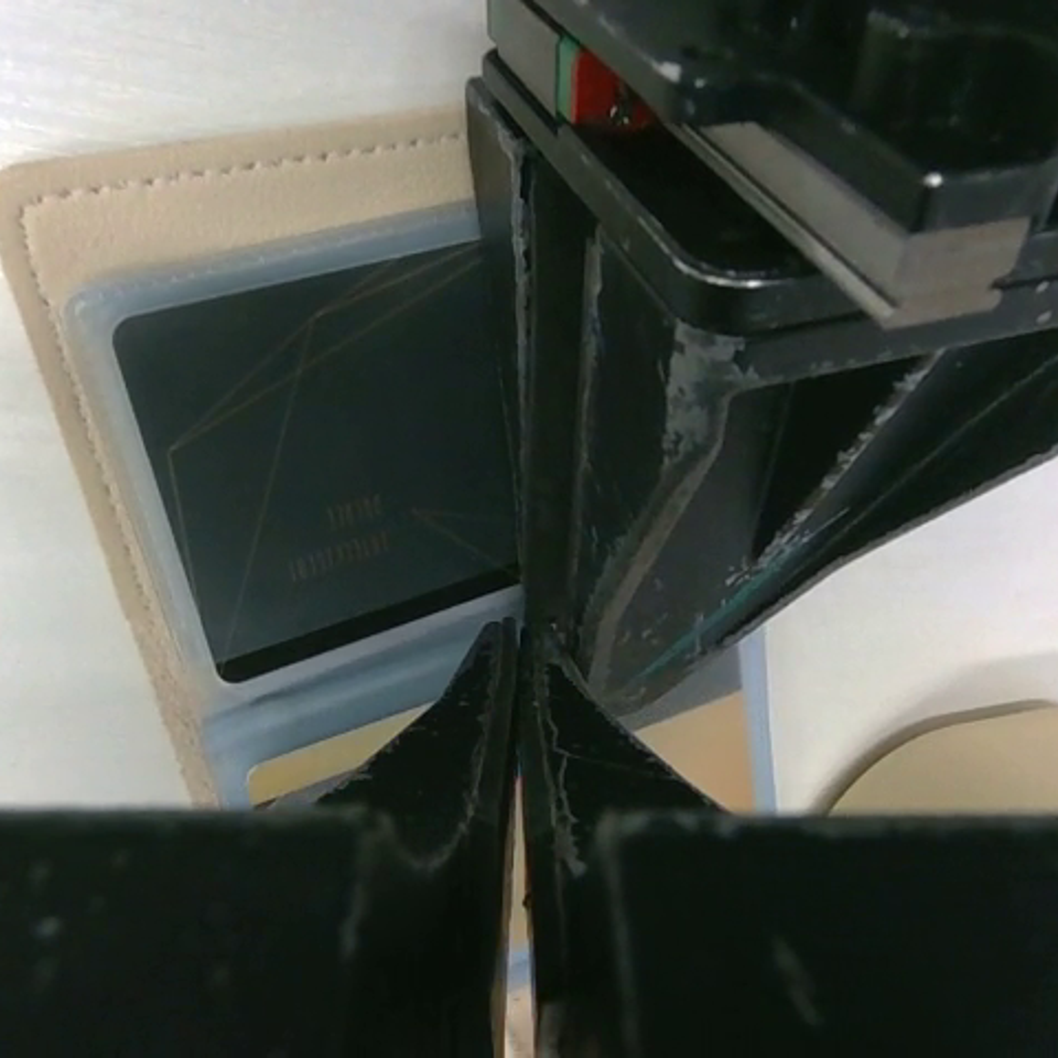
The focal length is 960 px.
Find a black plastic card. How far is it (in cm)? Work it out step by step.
Position in the image: (320, 397)
Opposite edges: (292, 281), (374, 631)
Span in the image = sqrt((374 - 292)^2 + (631 - 281)^2) = 359 px
True span ≈ 5.0 cm
Depth = focal length * true span / span in the image = 960 * 5.0 / 359 = 13.4 cm
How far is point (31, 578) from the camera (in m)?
0.125
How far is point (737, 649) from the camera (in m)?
0.167
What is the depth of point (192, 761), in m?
0.142
